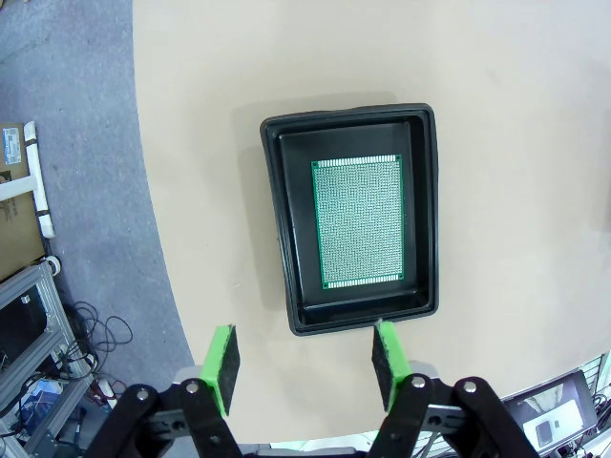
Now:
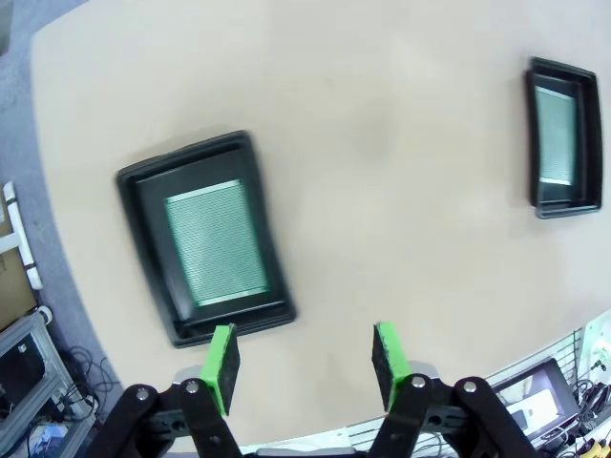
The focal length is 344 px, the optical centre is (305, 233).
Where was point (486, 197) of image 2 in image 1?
[590, 214]
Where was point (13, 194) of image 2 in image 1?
[34, 134]
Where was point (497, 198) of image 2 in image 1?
[597, 218]
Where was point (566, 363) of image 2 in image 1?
[590, 375]
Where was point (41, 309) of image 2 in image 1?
[50, 259]
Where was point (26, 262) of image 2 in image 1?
[39, 208]
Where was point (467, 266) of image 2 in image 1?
[564, 275]
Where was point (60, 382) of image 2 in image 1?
[62, 338]
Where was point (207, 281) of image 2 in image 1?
[342, 261]
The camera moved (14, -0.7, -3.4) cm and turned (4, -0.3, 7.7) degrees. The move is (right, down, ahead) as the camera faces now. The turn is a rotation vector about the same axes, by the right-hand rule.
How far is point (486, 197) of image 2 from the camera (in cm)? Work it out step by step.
Same point in image 1: (590, 214)
Lens distortion: too large to triangulate
Depth by eye ≈ 35.2 cm
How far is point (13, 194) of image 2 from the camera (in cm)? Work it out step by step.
Same point in image 1: (34, 134)
Lens distortion: too large to triangulate
Depth by eye ≈ 106.1 cm
